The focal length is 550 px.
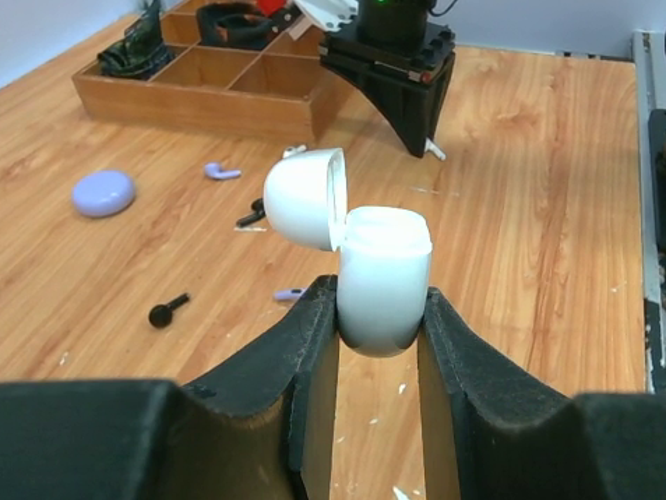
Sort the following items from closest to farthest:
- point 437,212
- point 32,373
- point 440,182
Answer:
1. point 32,373
2. point 437,212
3. point 440,182

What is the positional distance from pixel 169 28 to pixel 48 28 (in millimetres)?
200

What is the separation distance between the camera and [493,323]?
1.152ft

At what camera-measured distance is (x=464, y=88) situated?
1.899 feet

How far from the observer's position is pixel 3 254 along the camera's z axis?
44.9 cm

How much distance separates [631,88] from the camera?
54.9cm

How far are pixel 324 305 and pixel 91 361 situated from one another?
292mm

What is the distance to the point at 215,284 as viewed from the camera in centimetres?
40.3

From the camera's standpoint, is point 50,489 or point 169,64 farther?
point 169,64

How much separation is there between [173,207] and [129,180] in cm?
4.6

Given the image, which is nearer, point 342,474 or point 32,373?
point 342,474

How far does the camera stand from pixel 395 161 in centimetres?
49.0

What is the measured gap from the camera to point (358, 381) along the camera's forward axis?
33.2cm

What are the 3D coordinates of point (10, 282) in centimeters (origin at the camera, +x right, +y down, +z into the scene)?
(-23.8, 2.4, 42.4)

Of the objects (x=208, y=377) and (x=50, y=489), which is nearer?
(x=50, y=489)

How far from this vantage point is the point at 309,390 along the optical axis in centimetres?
8.6

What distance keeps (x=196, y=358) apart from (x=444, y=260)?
18.3cm

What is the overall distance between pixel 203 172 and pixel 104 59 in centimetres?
16.9

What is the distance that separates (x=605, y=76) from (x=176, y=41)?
20.18 inches

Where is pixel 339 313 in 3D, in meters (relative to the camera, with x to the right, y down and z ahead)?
(0.002, 0.014, 0.122)

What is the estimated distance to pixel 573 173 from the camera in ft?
1.492

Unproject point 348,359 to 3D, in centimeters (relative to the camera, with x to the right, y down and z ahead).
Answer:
(1.0, 6.8, 34.4)

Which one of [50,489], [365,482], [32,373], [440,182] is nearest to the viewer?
[50,489]
